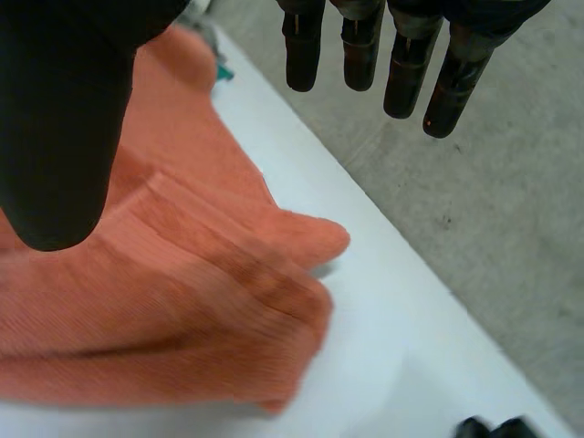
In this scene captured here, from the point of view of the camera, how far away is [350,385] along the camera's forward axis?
12.08 inches

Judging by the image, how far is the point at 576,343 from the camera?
50.2cm

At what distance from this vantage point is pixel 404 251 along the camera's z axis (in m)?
0.595

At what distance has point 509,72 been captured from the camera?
531 mm

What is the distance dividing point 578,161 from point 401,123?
0.262 metres

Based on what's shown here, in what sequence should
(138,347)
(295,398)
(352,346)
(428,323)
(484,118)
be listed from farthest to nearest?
(484,118) > (428,323) > (352,346) > (295,398) > (138,347)

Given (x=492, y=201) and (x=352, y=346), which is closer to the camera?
(x=352, y=346)

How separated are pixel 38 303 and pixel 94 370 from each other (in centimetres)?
4.8

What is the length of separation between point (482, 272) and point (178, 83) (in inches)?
21.12

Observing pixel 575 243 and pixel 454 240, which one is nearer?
pixel 575 243

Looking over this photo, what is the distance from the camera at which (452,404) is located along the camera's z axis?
0.375m

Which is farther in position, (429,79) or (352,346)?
(429,79)

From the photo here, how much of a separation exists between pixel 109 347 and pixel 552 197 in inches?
22.72

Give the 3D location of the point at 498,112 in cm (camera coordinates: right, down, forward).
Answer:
(32.0, -15.7, 54.3)

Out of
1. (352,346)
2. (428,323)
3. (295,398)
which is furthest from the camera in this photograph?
(428,323)

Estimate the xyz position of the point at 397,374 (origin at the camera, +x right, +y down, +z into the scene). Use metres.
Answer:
(0.108, 0.158, 0.355)

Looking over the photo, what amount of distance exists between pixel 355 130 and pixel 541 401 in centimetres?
52.5

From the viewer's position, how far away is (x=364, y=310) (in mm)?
398

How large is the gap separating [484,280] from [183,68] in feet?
1.807

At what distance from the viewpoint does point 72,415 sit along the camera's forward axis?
0.179 m

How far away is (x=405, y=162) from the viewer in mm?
637

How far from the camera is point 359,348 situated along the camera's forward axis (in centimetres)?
34.8

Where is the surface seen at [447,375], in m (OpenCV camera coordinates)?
(0.182, 0.183, 0.409)
